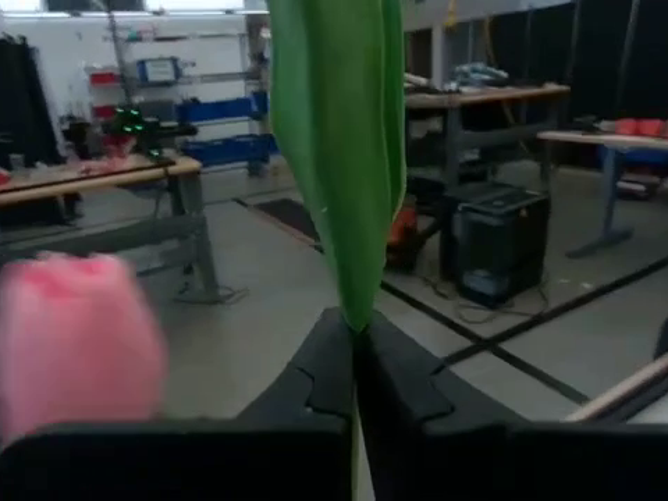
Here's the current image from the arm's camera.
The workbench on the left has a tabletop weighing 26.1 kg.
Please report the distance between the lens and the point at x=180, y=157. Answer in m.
2.54 m
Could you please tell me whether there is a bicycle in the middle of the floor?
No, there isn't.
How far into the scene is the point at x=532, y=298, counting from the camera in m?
2.63 m
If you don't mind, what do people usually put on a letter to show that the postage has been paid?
A postage stamp
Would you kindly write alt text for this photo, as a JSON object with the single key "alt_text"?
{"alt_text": "A dark gripper holding a green leaf-like object in a workshop with workbenches, with a blurry pink object at the left"}
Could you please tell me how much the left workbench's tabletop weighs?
26.1 kg
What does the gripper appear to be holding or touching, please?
A long green leaf-like object
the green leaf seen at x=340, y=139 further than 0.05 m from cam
Yep
